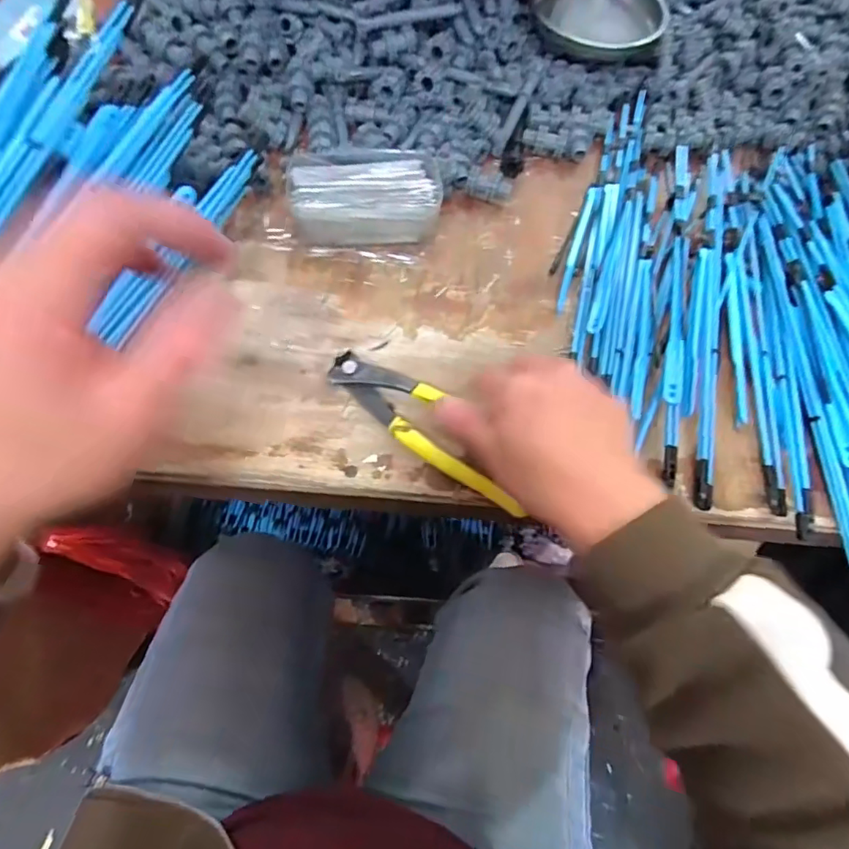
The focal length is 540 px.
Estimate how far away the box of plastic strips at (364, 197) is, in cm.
44.1
